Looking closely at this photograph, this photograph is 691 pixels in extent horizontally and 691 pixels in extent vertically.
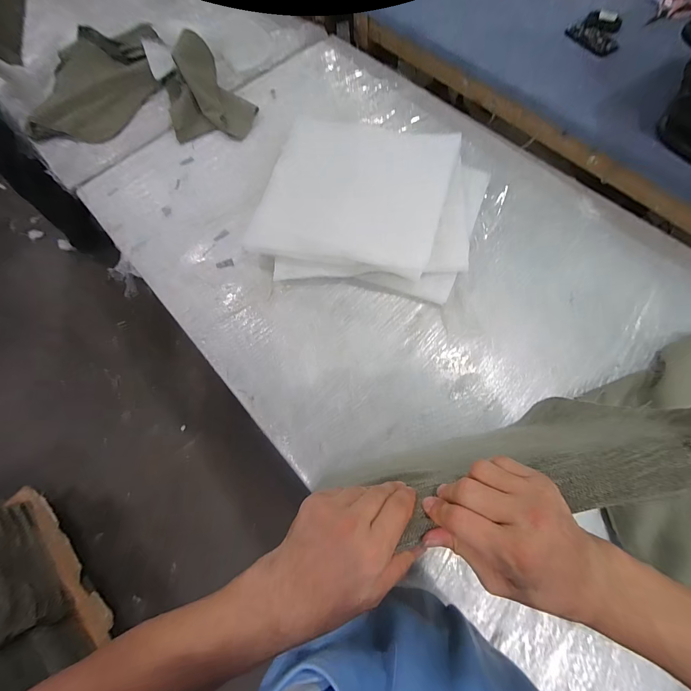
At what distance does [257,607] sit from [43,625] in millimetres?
1401

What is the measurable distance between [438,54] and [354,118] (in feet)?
1.099

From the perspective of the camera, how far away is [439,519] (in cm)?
25.9

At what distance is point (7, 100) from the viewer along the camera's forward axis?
1062 mm

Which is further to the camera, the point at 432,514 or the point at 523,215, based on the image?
the point at 523,215

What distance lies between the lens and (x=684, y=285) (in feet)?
2.561

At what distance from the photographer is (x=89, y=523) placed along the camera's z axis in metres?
1.246

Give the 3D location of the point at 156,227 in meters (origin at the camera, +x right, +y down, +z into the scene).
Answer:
(-0.582, -0.362, 0.931)

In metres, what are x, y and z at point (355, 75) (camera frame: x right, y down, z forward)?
(0.037, -0.977, 1.097)

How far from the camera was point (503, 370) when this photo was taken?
0.753 m

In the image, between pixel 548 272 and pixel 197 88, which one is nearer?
pixel 548 272

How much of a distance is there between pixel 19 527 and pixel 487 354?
162.8 centimetres

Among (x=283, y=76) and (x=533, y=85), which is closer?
(x=533, y=85)

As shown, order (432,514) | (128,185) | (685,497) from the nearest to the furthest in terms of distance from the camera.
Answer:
(432,514), (685,497), (128,185)

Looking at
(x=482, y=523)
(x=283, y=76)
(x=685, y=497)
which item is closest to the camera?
(x=482, y=523)

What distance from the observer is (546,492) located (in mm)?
243

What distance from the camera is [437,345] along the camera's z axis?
781mm

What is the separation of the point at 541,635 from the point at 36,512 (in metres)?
1.586

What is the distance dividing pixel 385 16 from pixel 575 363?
132.9 cm

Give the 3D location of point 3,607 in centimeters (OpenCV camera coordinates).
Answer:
(-102.3, 78.4, 90.5)

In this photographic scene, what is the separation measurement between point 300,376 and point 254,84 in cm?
111.4

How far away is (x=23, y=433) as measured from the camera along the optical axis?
1460 mm

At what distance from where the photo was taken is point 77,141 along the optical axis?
100.9cm
